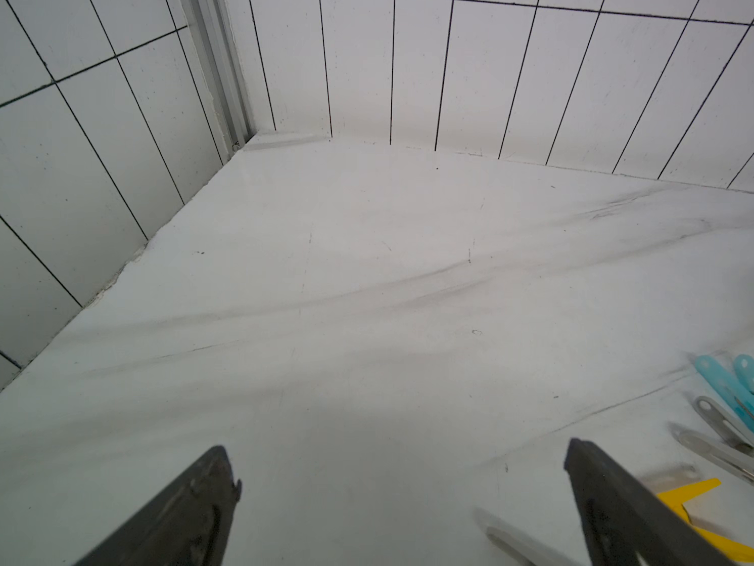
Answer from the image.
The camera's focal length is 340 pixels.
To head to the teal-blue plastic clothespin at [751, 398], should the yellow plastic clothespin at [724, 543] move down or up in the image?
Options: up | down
up
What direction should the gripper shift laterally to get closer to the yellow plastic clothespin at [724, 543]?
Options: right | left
right
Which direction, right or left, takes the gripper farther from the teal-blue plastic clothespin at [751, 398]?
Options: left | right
left
